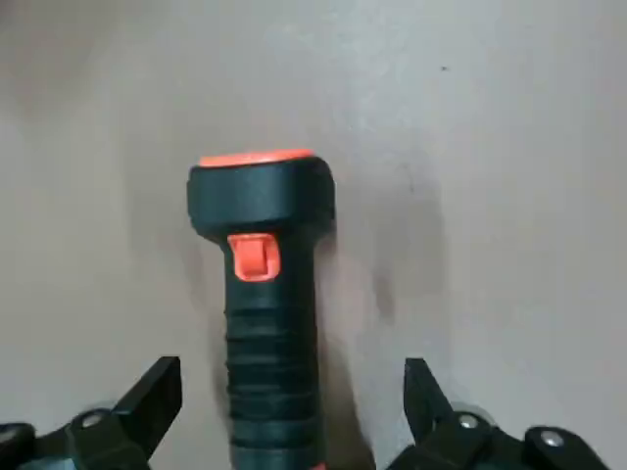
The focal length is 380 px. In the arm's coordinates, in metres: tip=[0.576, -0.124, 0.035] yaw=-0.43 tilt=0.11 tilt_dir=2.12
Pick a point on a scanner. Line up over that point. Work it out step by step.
Scanner: pixel (261, 295)
Going straight down, the gripper lands at: (295, 363)
Offset right in the image ≈ -0.006 m
Offset up in the image ≈ 0.033 m
Image right, in the arm's axes = (cos(yaw), sin(yaw)) = (cos(-0.43), sin(-0.43)) = (0.909, -0.417)
Image up, in the arm's axes = (-sin(yaw), cos(yaw)) = (0.417, 0.909)
Move = offset right * image right + offset up * image up = -0.006 * (0.909, -0.417) + 0.033 * (0.417, 0.909) = (0.008, 0.032) m
Goal = tip + move = (0.576, -0.124) + (0.008, 0.032) = (0.584, -0.092) m
Distance to move = sqrt(0.008^2 + 0.032^2) = 0.033 m
Already lined up (within 0.02 m)? 0.033 >= 0.02, so no
